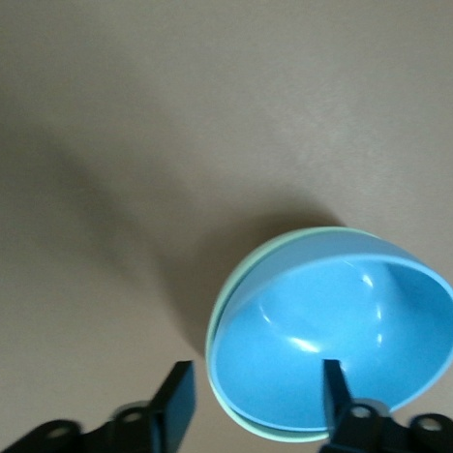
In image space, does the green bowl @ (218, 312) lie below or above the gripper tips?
above
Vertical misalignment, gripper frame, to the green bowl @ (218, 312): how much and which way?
up 0.018 meters
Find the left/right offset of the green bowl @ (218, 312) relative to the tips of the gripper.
left 0.024 meters
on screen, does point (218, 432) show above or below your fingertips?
below
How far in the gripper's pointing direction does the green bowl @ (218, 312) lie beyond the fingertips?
about 0.039 meters
